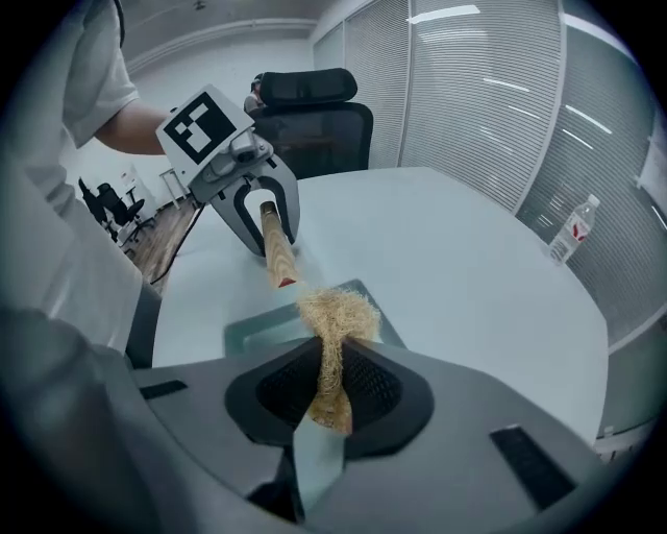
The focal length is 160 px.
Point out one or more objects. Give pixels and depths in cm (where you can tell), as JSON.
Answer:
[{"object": "black chair", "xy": [313, 115]}, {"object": "water bottle", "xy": [574, 232]}, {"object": "tan fibre scrubber", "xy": [337, 319], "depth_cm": 11.0}, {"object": "pale blue-green rectangular pan", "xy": [258, 332], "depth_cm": 16.3}, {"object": "wooden handle", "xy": [279, 260], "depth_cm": 17.7}]

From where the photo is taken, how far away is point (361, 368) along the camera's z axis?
76mm

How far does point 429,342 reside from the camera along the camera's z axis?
0.153 metres

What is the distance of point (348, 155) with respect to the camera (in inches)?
21.76

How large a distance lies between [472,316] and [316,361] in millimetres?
211

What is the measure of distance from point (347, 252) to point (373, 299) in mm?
106

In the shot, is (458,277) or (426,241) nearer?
(458,277)

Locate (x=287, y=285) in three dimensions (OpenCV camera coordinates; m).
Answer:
(-0.052, 0.023, 0.167)

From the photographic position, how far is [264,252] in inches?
7.72

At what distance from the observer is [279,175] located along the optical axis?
16.5 cm

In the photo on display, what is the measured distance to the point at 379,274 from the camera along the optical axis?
222 millimetres

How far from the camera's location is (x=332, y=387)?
0.298 feet

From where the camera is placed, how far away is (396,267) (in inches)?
9.08

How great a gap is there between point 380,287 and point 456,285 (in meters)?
0.121

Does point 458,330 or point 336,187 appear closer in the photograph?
point 458,330

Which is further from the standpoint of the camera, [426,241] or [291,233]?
[426,241]

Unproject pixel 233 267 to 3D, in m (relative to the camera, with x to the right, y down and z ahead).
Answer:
(-0.168, 0.005, 0.236)

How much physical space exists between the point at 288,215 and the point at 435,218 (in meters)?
0.319
